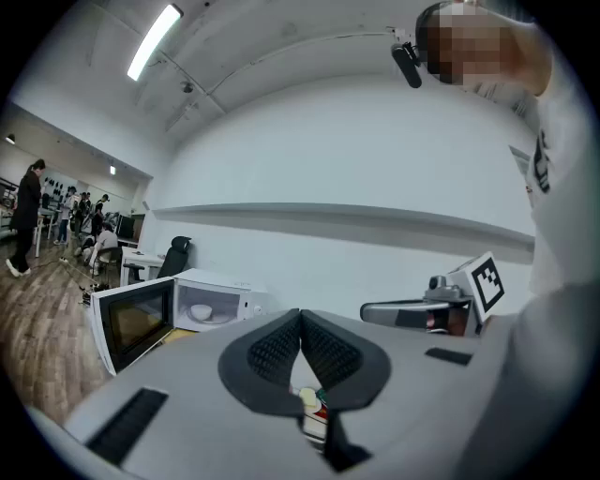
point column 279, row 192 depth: 0.879 m
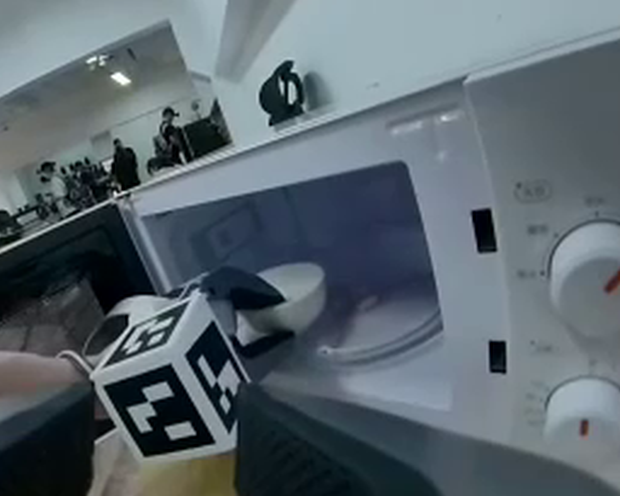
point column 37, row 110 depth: 3.245 m
